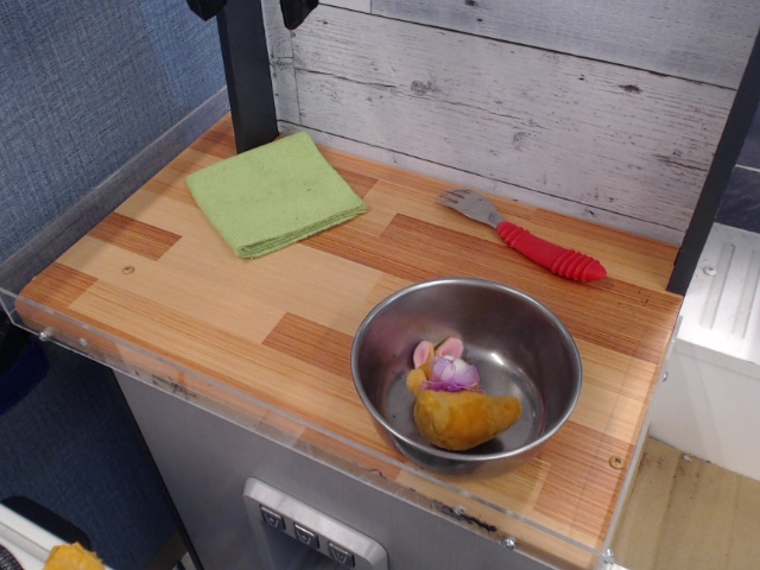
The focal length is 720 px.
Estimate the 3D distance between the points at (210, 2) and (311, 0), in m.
0.060
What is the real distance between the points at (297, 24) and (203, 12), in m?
0.059
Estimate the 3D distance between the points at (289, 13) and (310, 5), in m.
0.022
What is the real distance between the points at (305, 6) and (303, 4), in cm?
0.3
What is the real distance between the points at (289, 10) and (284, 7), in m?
0.003
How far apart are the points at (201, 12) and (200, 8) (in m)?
0.002
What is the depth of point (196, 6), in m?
0.405
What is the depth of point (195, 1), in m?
0.403
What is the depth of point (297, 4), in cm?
38.2
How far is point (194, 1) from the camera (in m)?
0.403
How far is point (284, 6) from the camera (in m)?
0.385
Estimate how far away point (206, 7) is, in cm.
41.0
